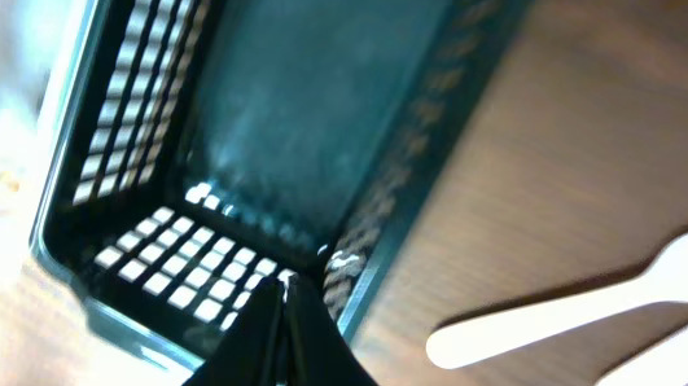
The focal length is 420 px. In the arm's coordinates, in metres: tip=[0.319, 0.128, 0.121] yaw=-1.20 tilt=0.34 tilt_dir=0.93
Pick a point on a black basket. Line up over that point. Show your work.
Black basket: pixel (281, 79)
Where the gripper would land: (329, 187)
Gap right in the picture ≈ -0.026 m
Gap up in the picture ≈ 0.055 m
Picture right, in the arm's axes = (cos(yaw), sin(yaw)) = (cos(-1.20), sin(-1.20)) = (0.362, -0.932)
Picture up, in the arm's axes = (-sin(yaw), cos(yaw)) = (0.932, 0.362)
Move = gap right × picture right + gap up × picture up = -0.026 × (0.362, -0.932) + 0.055 × (0.932, 0.362) = (0.042, 0.044) m
New position = tip + move = (0.319, 0.128) + (0.042, 0.044) = (0.361, 0.172) m
Distance to move = √(0.042² + 0.044²) = 0.061 m
Lined up before moving (within 0.02 m)? 0.061 ≥ 0.02, so no
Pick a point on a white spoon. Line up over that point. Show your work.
White spoon: pixel (472, 341)
Where the gripper would land: (329, 187)
Gap right in the picture ≈ 0.076 m
Gap up in the picture ≈ -0.082 m
Picture right, in the arm's axes = (cos(yaw), sin(yaw)) = (cos(-1.20), sin(-1.20)) = (0.362, -0.932)
Picture up, in the arm's axes = (-sin(yaw), cos(yaw)) = (0.932, 0.362)
Move = gap right × picture right + gap up × picture up = 0.076 × (0.362, -0.932) + (-0.082) × (0.932, 0.362) = (-0.049, -0.101) m
New position = tip + move = (0.319, 0.128) + (-0.049, -0.101) = (0.270, 0.027) m
Distance to move = √((-0.049)² + (-0.101)²) = 0.112 m
Lined up before moving (within 0.02 m)? 0.112 ≥ 0.02, so no
